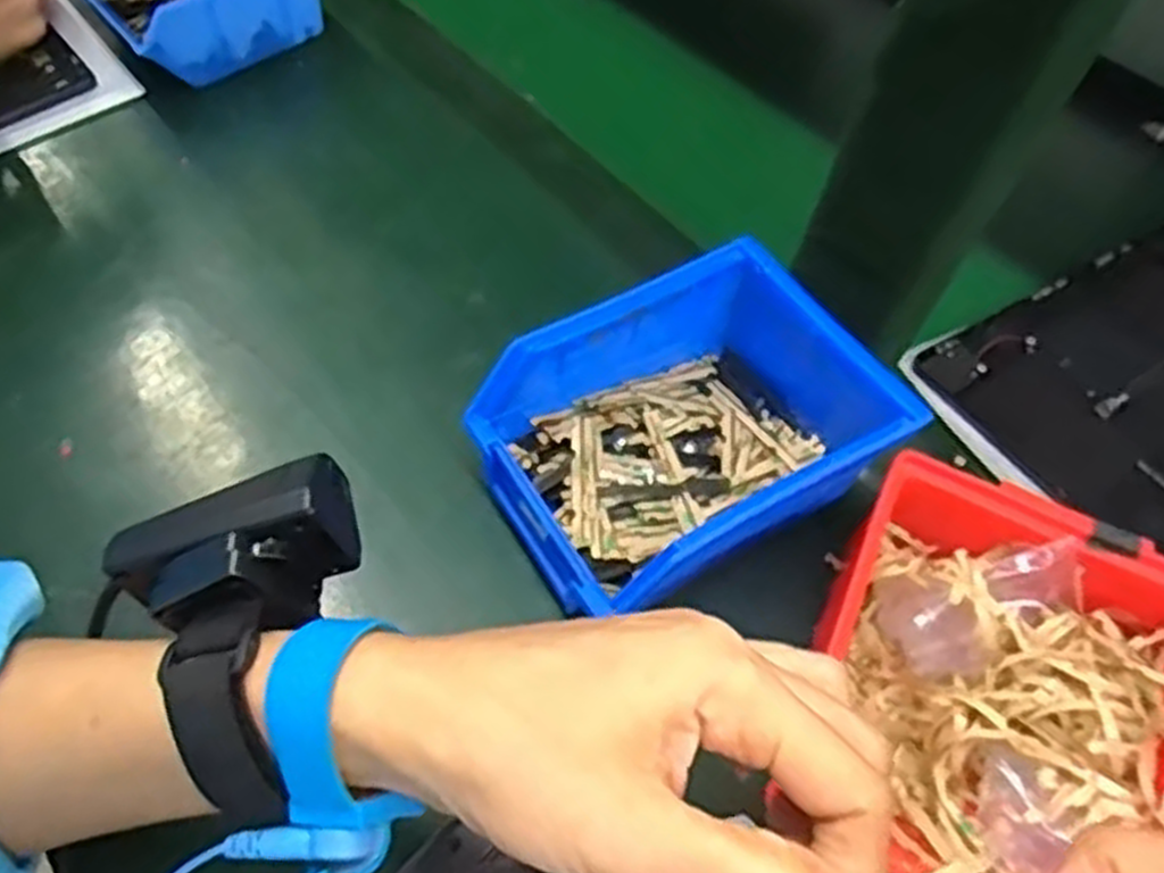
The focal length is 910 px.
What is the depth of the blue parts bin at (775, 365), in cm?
37.0
